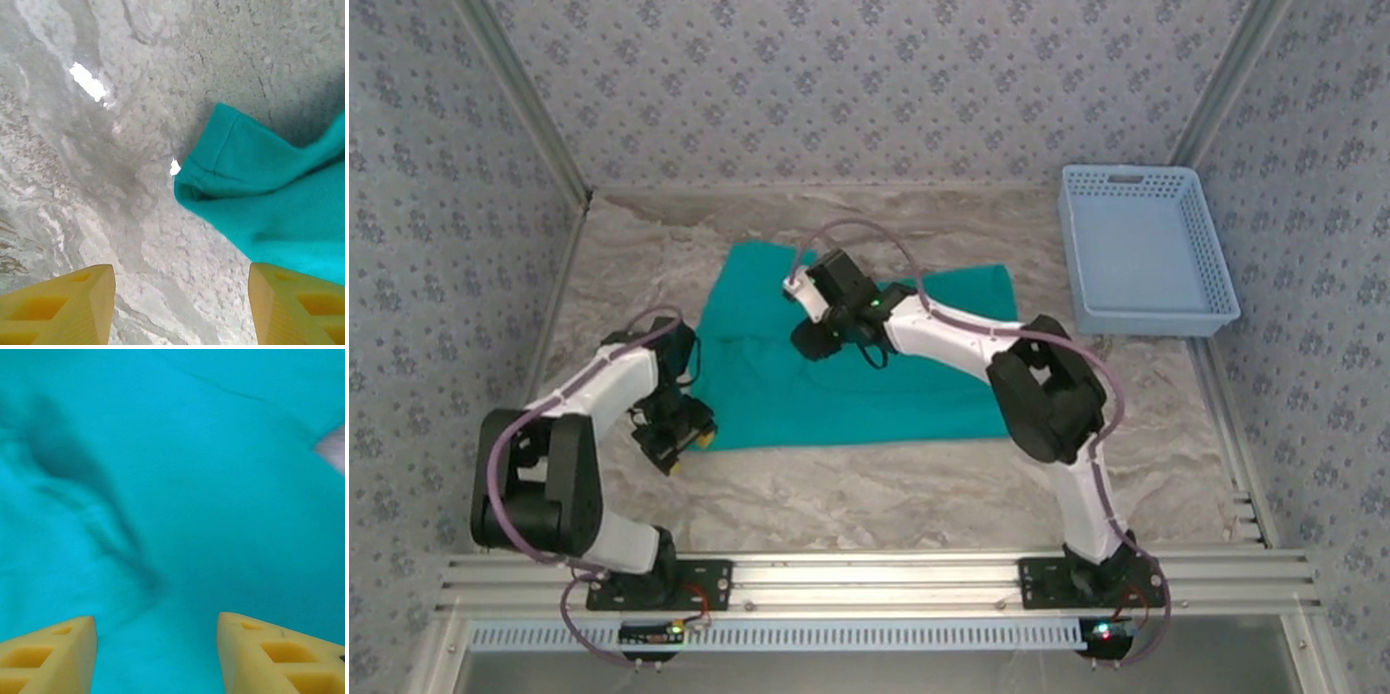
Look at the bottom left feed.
| the t-shirt seen at 174,457 side relative to gripper (left/right) | right |
| vertical end effector jog to the t-shirt seen at 174,457 in wrist frame (cm; use signs: + is down) | -3.3 |
| the t-shirt seen at 174,457 depth along approach from the jaw tips (cm) | 11.0 |
